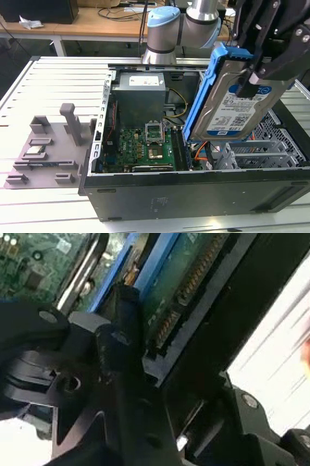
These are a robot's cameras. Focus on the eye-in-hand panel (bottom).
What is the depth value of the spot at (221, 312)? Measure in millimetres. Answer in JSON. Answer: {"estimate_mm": 116}
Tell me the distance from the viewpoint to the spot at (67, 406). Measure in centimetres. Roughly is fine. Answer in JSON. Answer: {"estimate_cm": 11}
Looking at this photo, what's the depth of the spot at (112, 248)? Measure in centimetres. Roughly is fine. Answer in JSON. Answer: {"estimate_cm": 45}
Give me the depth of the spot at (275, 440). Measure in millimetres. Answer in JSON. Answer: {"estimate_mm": 118}
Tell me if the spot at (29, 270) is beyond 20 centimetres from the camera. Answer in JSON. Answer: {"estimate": true}
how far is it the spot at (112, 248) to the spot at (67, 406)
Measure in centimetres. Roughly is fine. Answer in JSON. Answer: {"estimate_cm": 36}
